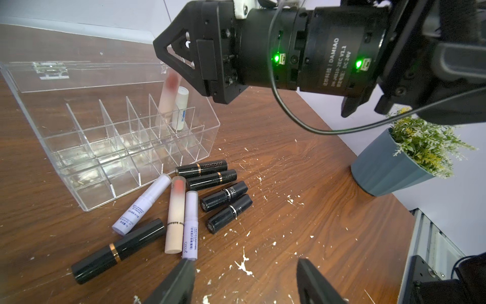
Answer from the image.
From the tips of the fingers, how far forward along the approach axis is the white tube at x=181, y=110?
The white tube at x=181, y=110 is 22.7 centimeters ahead.
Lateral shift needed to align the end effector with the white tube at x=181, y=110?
About 10.1 centimeters left, I think.
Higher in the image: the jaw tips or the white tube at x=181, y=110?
The white tube at x=181, y=110 is higher in the image.
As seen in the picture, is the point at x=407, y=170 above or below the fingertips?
The point at x=407, y=170 appears above the fingertips in the picture.
